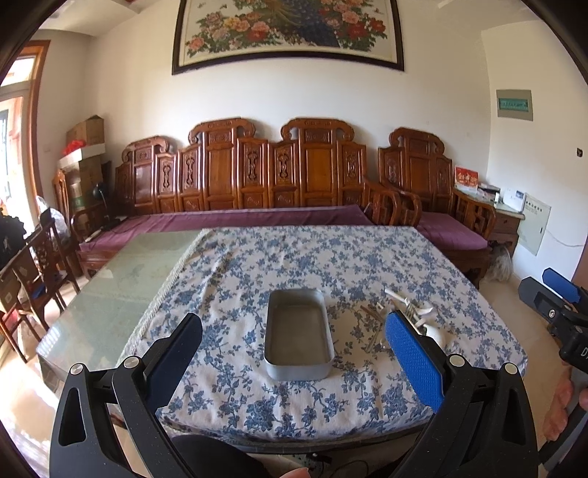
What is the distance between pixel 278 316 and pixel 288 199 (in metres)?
1.183

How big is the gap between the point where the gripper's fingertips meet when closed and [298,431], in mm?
290

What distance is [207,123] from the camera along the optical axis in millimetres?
1398

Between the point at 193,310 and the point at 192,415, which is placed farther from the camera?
the point at 193,310

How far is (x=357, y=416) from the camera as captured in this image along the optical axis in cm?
29.0

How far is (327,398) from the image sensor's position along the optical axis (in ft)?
1.070

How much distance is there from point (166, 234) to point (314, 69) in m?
1.480

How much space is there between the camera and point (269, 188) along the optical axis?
5.074 ft

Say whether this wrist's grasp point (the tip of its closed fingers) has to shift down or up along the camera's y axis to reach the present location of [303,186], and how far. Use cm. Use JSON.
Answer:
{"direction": "up", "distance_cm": 48.1}

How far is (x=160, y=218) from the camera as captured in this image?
1462 millimetres

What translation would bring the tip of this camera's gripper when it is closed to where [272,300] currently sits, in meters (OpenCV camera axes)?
(-0.047, 0.080, 0.376)

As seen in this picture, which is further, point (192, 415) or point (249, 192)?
point (249, 192)

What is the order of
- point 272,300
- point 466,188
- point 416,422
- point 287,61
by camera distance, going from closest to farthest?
point 416,422 < point 272,300 < point 287,61 < point 466,188

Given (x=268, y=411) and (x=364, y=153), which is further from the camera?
(x=364, y=153)

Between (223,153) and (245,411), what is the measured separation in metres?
1.590

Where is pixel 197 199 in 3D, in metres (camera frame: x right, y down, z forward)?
(-0.726, -0.378, 1.563)

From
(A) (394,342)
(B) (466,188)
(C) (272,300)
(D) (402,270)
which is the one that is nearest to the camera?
(A) (394,342)

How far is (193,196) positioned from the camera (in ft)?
5.104

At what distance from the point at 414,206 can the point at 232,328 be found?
1.044 m

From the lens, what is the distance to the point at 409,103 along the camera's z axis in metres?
1.330

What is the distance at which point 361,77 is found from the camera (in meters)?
1.268

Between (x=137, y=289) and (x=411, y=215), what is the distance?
1283mm

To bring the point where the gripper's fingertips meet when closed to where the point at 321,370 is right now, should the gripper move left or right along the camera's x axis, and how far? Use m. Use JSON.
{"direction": "right", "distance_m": 0.047}

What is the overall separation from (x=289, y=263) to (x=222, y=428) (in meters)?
0.525

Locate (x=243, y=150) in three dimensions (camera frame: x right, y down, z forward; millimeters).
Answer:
(-361, -714, 1478)

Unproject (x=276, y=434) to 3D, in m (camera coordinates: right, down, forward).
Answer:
(-0.028, 0.292, 0.271)

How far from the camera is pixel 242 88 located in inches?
51.93
